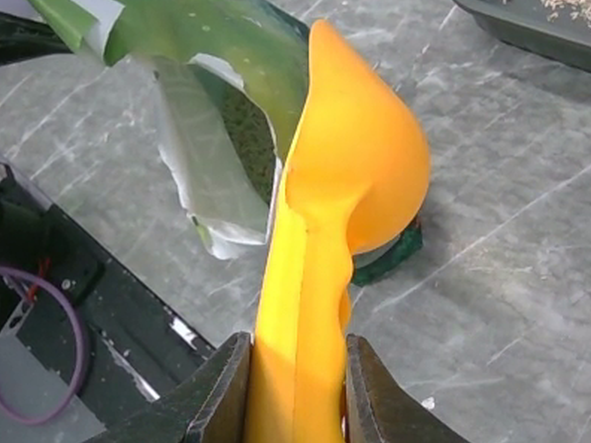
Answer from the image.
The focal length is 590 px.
What's the distance to the point at (52, 61) from the camera position? Give it in millimeters. Digits only.
725
Could you estimate how much farther the point at (96, 258) is from the camera than the point at (466, 39)? Give it in millimeters. Digits only.
90
Next: the point at (535, 140) or the point at (344, 8), which is closer to the camera?
point at (535, 140)
What is the direct line distance between the point at (96, 258) and the point at (52, 61)? Give it in millimeters. Digits only.
282
